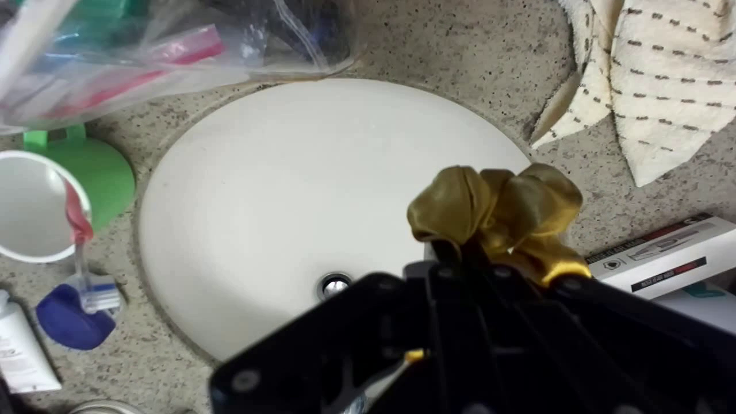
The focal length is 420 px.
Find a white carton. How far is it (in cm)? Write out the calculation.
Pixel: (683, 253)
Edge pixels: (656, 231), (678, 288)
Size in pixels = √((678 − 656)² + (288 − 231)²) = 61 px
Physical size ≈ 5.8 cm
Distance = focal length × physical size ÷ size in pixels = 420 × 5.8 ÷ 61 = 39.9 cm
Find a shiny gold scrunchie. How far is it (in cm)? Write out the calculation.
Pixel: (497, 207)
Edge pixels: (411, 229), (568, 224)
Size in pixels = √((568 − 411)² + (229 − 224)²) = 157 px
Physical size ≈ 5.7 cm
Distance = focal length × physical size ÷ size in pixels = 420 × 5.7 ÷ 157 = 15.2 cm
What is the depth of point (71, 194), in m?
0.279
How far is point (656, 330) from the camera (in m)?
0.100
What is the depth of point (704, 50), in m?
0.335
